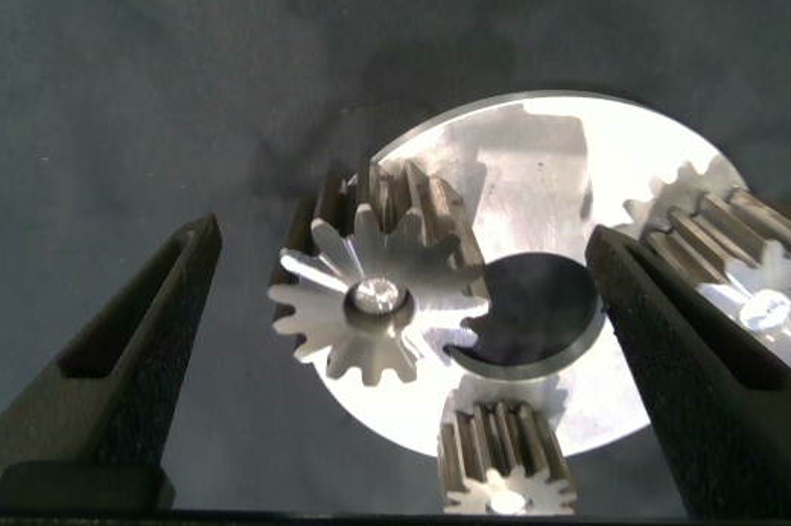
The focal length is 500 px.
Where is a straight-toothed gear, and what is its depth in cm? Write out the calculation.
Pixel: (504, 473)
Opposite edges: (438, 458), (563, 458)
Size in pixels = 563 - 438 = 125 px
True size ≈ 4.0 cm
Distance from the camera = focal length · true size / size in pixels = 500 · 4.0 / 125 = 16.0 cm
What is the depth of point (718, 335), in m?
0.087
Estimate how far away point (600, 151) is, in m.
0.122
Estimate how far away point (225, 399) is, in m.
0.182
